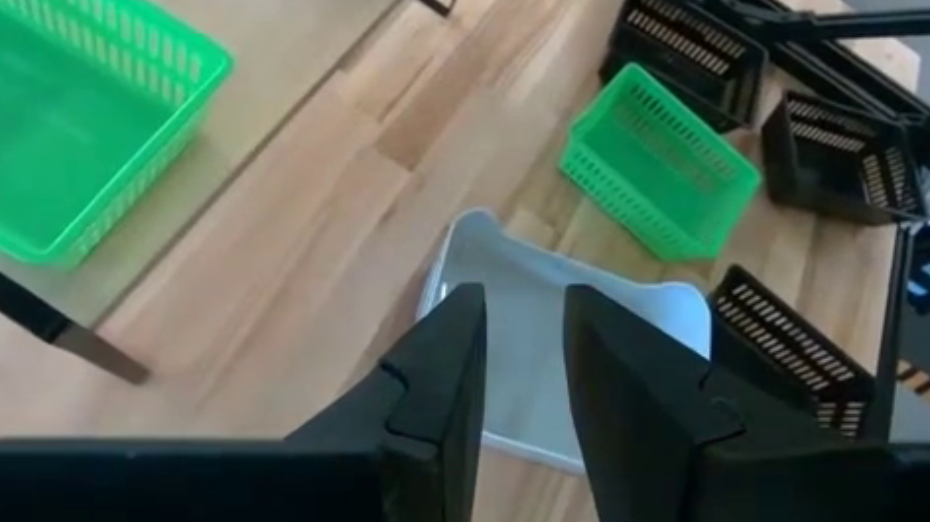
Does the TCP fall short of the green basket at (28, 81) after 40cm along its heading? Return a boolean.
false
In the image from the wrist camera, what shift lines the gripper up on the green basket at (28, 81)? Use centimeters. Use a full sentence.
To center the green basket at (28, 81) on the tool axis, the gripper moves 23.0cm to the left and 0.7cm up.
